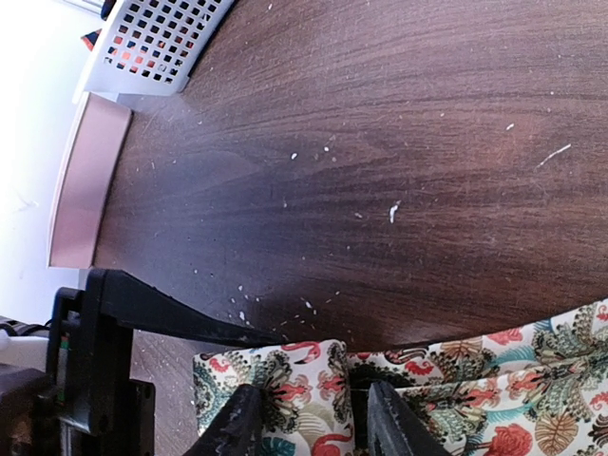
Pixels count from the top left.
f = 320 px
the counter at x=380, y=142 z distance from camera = 13.0 centimeters
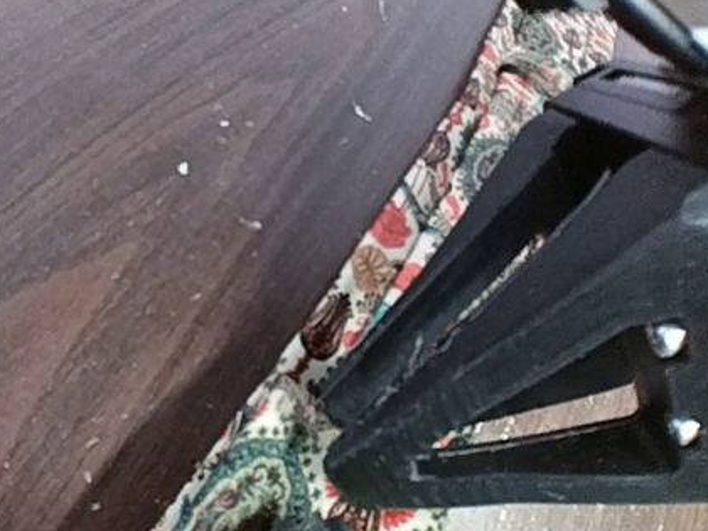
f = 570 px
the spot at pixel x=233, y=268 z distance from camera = 14.5 centimeters
